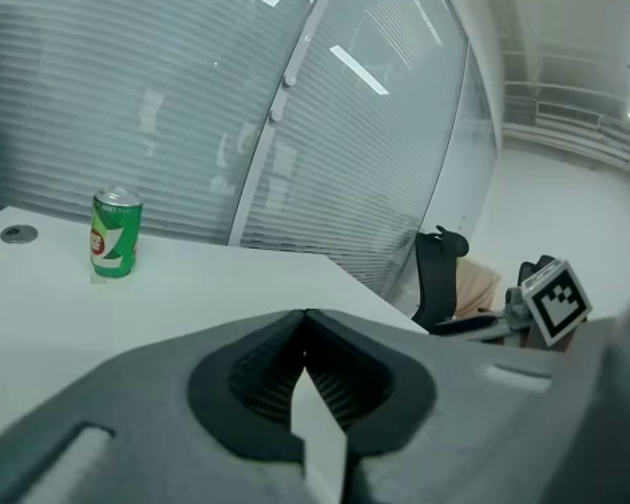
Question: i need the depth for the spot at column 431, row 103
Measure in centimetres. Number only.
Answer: 75.8

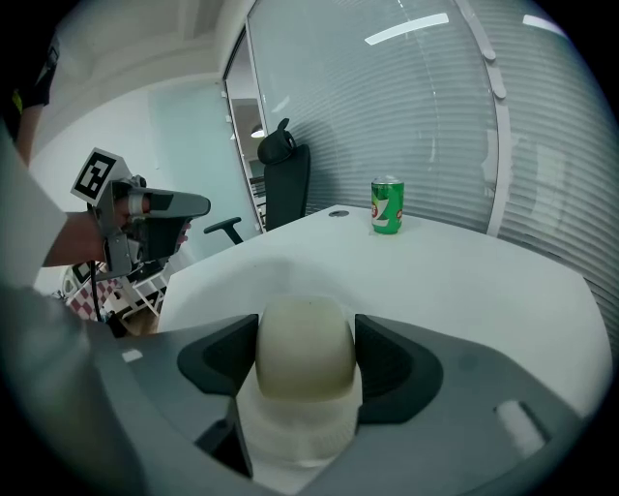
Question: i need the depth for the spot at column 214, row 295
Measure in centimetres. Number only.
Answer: 21.3

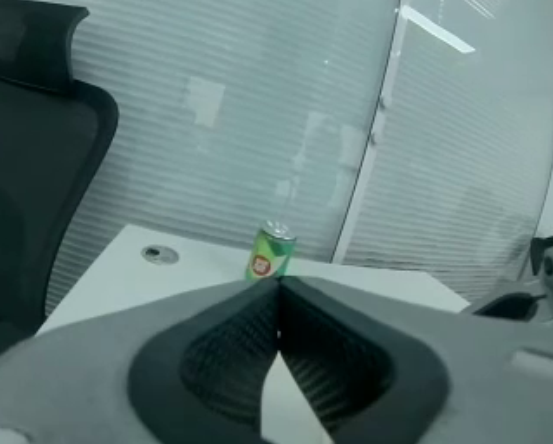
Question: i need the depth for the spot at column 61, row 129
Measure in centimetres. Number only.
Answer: 36.4

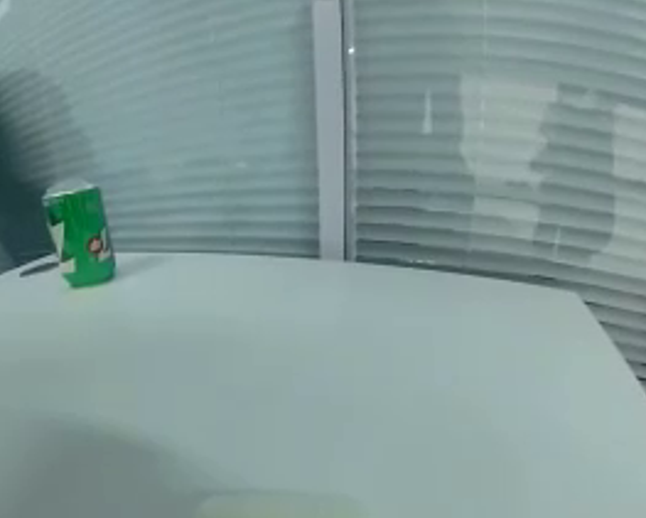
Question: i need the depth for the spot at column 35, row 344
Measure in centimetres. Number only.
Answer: 24.7

